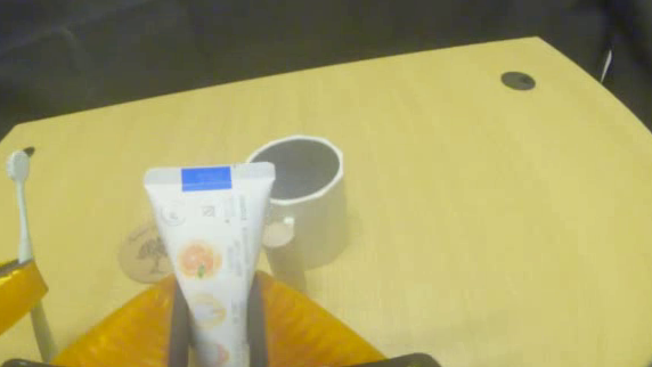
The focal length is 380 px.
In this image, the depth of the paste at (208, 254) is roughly 125 mm.
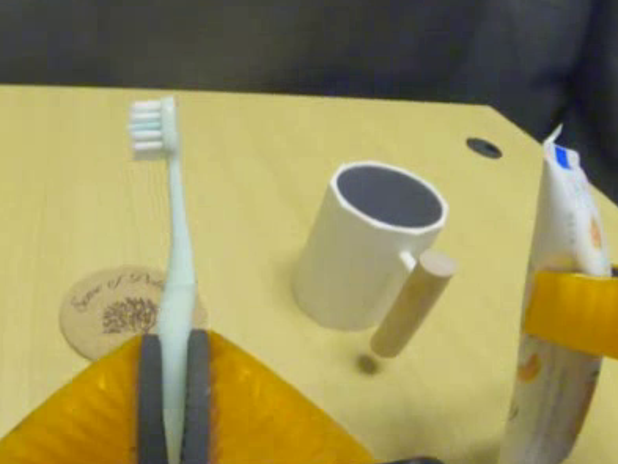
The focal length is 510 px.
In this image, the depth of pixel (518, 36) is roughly 893 mm.
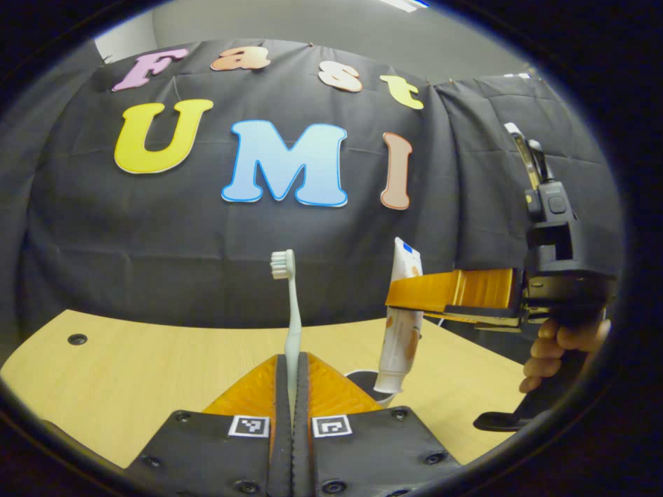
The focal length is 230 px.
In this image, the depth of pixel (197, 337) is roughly 489 mm.
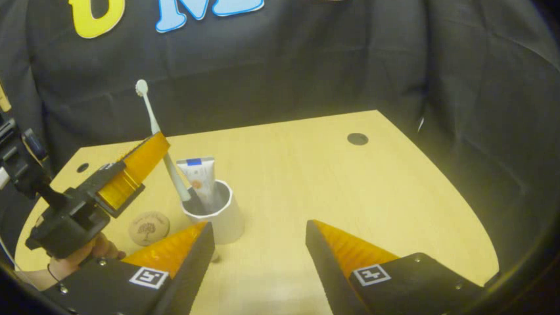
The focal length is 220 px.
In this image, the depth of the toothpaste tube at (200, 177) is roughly 234 mm.
